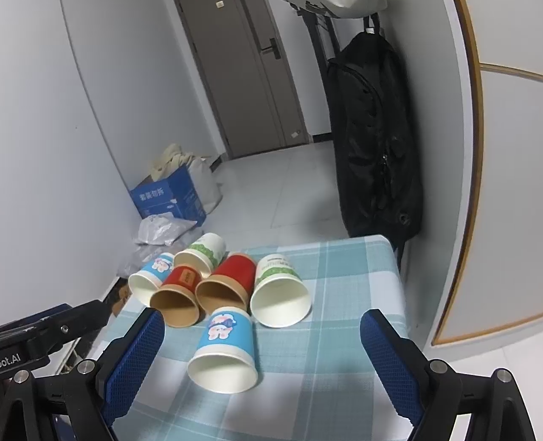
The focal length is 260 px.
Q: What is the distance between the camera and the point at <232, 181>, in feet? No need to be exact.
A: around 7 feet
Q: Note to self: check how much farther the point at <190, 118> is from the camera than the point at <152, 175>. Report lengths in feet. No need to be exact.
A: around 2 feet
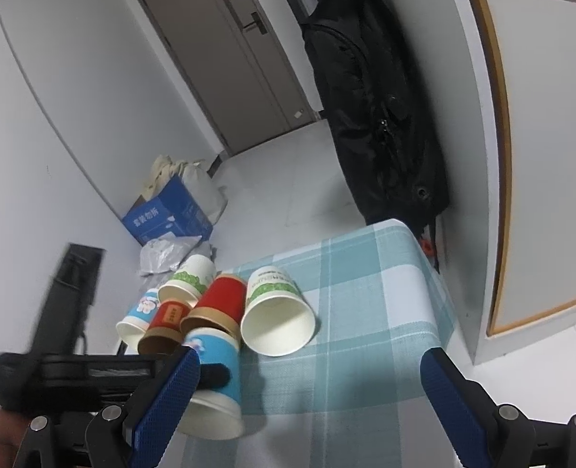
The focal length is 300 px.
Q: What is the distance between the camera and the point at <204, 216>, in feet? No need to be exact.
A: around 5 feet
